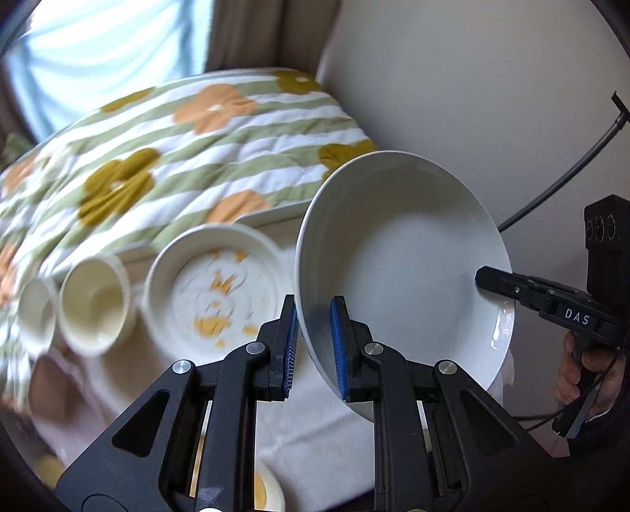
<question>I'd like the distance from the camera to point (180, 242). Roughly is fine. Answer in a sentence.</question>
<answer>In this image, the depth of point (180, 242) is roughly 26 cm.</answer>
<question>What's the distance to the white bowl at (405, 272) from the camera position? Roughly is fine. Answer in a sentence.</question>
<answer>From where the picture was taken, the white bowl at (405, 272) is about 16 cm away.</answer>
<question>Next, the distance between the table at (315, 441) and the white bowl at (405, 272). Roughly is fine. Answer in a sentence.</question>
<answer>The table at (315, 441) and the white bowl at (405, 272) sit about 22 cm from each other.</answer>
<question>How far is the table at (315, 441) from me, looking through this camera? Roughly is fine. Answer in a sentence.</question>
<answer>The estimated depth of the table at (315, 441) from the camera is 21 cm.</answer>
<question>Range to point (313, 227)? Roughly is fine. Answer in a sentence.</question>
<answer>Point (313, 227) sits 13 cm from the camera.</answer>
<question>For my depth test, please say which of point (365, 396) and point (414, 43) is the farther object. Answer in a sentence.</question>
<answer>Out of point (365, 396) and point (414, 43), the one further from the camera is point (414, 43).</answer>
